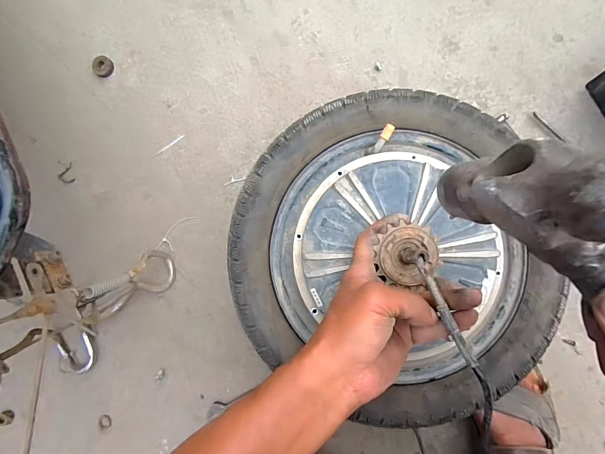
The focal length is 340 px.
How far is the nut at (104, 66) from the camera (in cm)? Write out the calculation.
Edges: (103, 55), (103, 78)
Real size ≈ 4.0 cm
Size in the image = 78 - 55 = 23 px
Depth = focal length · real size / size in the image = 340 · 4.0 / 23 = 59.1 cm
